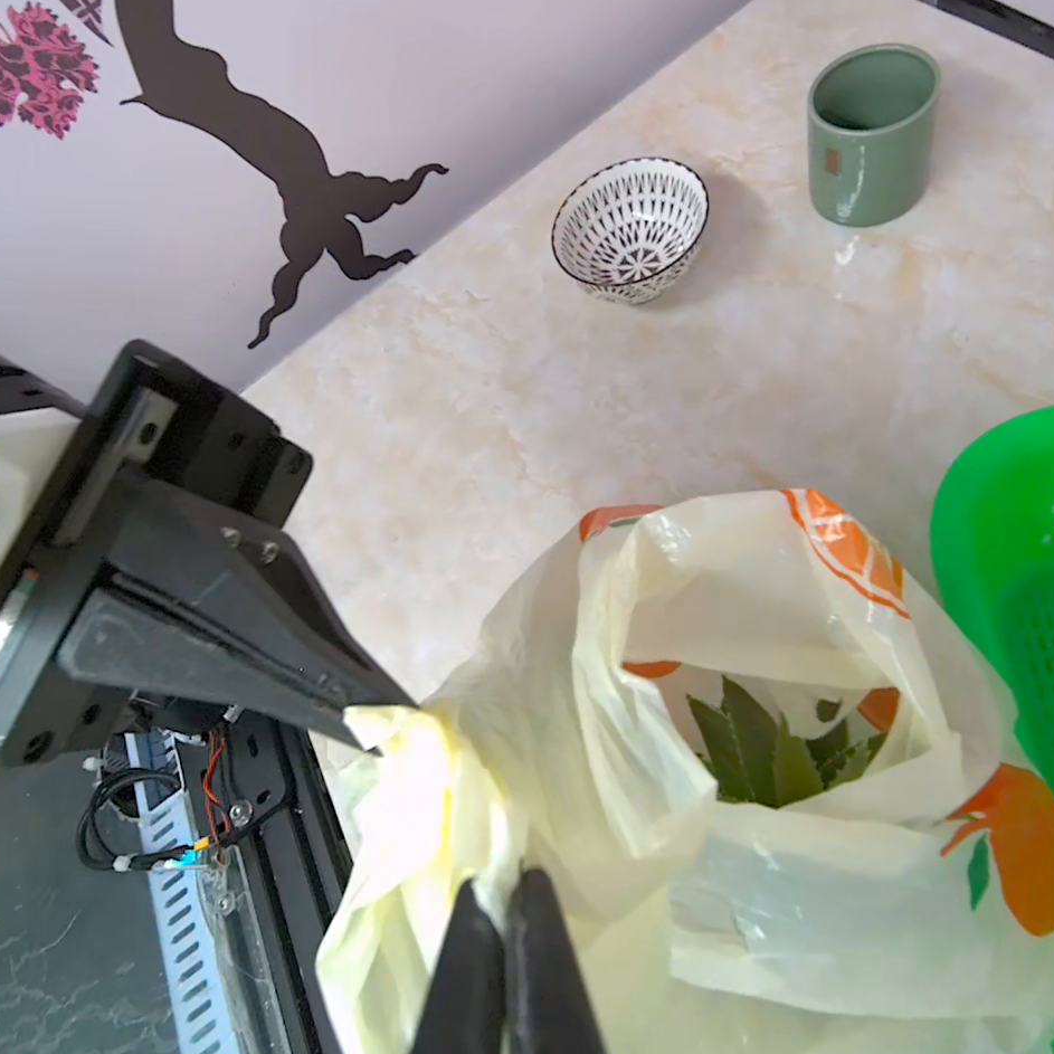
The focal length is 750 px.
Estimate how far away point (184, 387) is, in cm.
20.1
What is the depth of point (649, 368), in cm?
55.6
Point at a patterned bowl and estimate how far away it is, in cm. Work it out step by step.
Position in the image: (630, 221)
Opposite edges: (568, 197), (691, 254)
Span in the image = sqrt((691 - 568)^2 + (254 - 197)^2) = 136 px
Physical span: about 10.3 cm
Distance = focal length * physical span / span in the image = 750 * 10.3 / 136 = 56.8 cm
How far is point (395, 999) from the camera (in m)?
0.13
